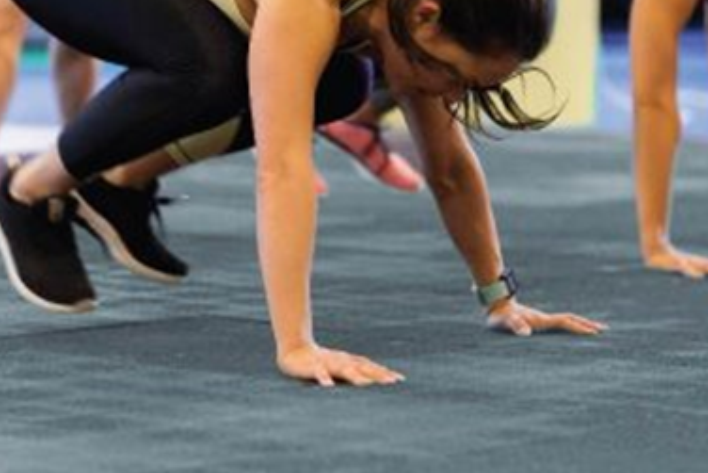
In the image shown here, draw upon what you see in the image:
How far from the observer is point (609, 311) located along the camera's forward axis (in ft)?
16.3

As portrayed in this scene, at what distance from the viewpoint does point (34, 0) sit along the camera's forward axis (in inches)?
182

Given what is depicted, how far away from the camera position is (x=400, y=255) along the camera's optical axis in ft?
19.2

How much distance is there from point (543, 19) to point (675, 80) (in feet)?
5.64

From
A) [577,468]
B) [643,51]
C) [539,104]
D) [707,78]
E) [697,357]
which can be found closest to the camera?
[577,468]

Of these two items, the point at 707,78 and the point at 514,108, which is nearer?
the point at 514,108

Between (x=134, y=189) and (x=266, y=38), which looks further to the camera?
(x=134, y=189)

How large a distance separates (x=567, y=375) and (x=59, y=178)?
81cm

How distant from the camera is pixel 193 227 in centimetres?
640

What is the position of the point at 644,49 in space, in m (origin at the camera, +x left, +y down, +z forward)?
(-0.42, -0.27, 5.36)

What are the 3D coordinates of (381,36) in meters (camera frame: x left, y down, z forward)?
(-0.03, -0.21, 3.93)

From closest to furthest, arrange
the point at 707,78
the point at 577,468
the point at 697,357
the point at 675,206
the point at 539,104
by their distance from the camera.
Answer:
1. the point at 577,468
2. the point at 697,357
3. the point at 675,206
4. the point at 539,104
5. the point at 707,78

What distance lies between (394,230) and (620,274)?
2.79ft

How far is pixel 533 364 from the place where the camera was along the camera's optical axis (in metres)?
4.29

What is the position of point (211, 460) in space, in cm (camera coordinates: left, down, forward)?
(13, 20, 342)

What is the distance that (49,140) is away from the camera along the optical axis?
945cm

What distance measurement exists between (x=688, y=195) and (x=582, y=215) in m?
0.66

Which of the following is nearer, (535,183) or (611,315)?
(611,315)

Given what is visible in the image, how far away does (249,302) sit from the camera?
5.03 metres

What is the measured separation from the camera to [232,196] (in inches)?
282

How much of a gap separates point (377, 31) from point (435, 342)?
2.28ft

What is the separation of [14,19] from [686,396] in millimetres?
2338

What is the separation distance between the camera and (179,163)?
4753 millimetres
